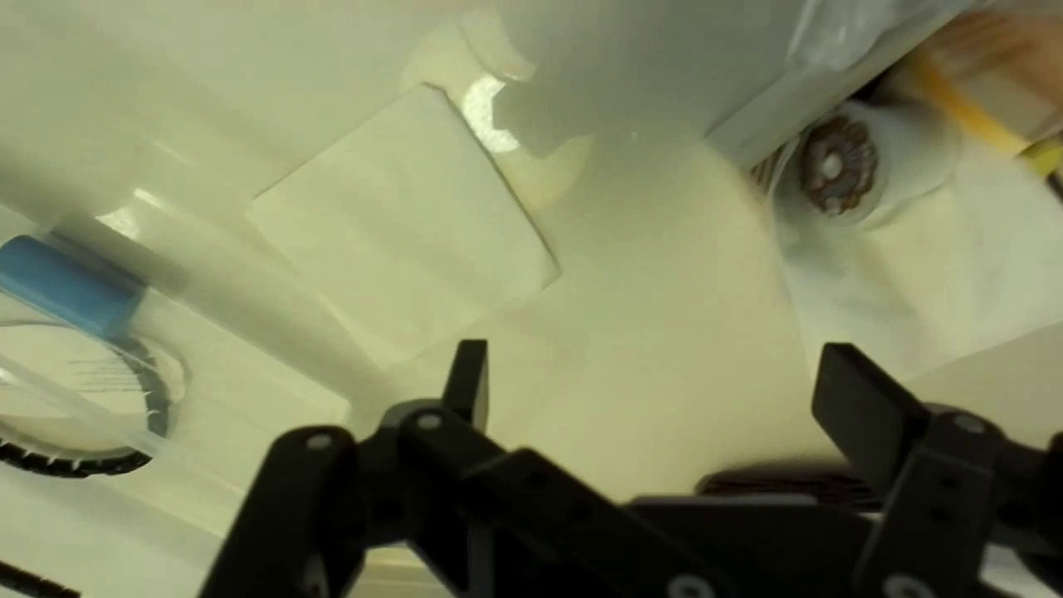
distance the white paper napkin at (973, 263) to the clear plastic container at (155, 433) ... 45.9 cm
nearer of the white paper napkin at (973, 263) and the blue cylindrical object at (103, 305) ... the white paper napkin
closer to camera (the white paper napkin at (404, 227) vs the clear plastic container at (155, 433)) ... the white paper napkin
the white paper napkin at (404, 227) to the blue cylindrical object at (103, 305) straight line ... 16.6 cm
